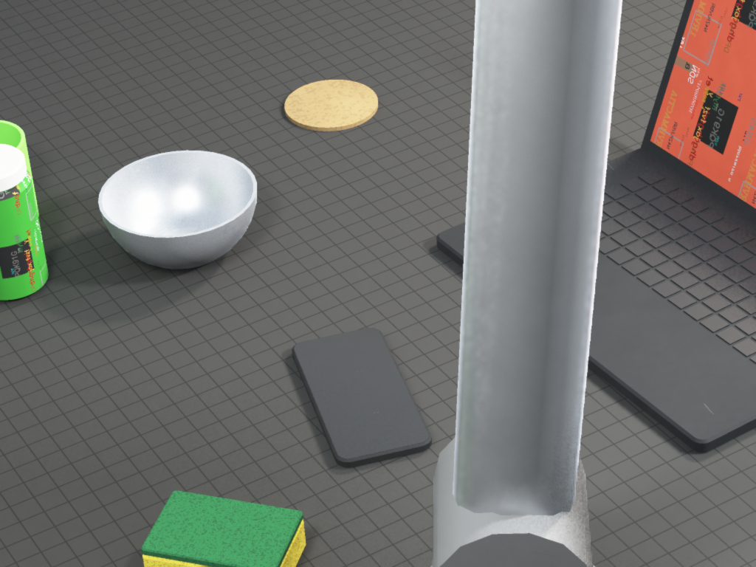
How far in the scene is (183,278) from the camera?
1.675 m

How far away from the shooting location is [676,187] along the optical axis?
1723mm

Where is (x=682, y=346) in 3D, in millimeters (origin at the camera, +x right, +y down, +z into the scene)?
(232, 48, 1546)

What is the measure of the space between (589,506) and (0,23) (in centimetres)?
92.7

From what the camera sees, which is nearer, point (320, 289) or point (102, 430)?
point (102, 430)

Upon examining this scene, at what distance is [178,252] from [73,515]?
0.909 feet

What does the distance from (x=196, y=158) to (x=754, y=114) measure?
0.470 m

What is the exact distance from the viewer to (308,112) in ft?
6.147

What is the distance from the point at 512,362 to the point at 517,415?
3.8 centimetres

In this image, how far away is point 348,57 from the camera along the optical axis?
6.435 feet

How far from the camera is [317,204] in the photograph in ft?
5.759

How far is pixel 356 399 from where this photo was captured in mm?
1520

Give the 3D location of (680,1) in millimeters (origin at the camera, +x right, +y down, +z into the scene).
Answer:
(301, -280, 2019)

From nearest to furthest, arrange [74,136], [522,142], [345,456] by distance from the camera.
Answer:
[522,142]
[345,456]
[74,136]

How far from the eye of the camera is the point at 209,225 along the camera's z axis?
1.727 meters

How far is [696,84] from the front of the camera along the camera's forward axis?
172.3 cm

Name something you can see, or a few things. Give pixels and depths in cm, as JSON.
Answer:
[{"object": "laptop", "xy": [684, 239], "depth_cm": 166.0}, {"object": "bowl", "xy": [179, 207], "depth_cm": 173.9}]

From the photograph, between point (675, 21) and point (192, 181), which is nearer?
point (192, 181)
